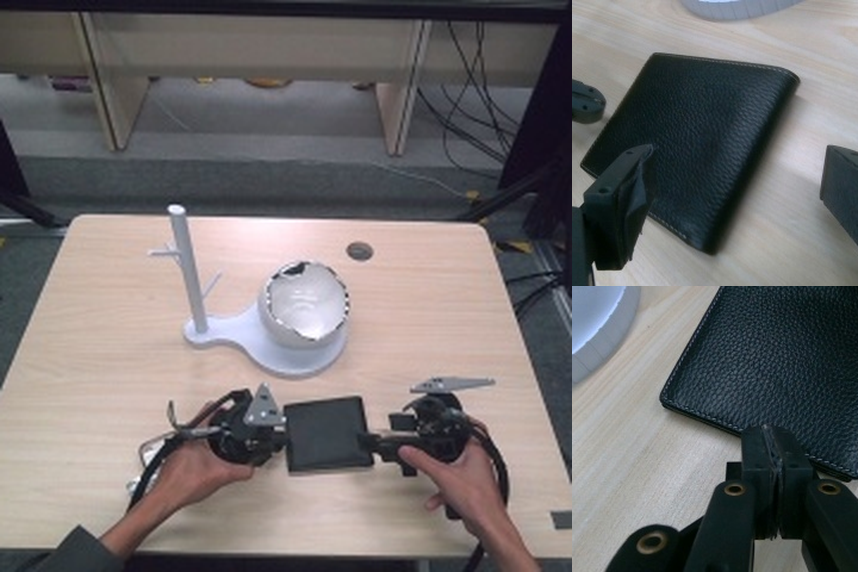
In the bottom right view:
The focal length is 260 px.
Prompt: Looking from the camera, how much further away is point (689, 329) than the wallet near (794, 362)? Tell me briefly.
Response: About 35 millimetres further away.

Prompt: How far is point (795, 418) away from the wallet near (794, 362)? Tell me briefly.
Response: My estimate is 30 millimetres.

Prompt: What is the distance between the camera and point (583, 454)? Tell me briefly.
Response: Roughly 133 millimetres.

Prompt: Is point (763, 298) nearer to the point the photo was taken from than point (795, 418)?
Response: no

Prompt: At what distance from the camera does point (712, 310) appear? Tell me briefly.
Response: I'd say 139 millimetres.

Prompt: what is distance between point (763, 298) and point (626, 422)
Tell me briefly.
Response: Straight line: 98 millimetres.

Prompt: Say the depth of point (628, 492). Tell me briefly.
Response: Roughly 122 millimetres.

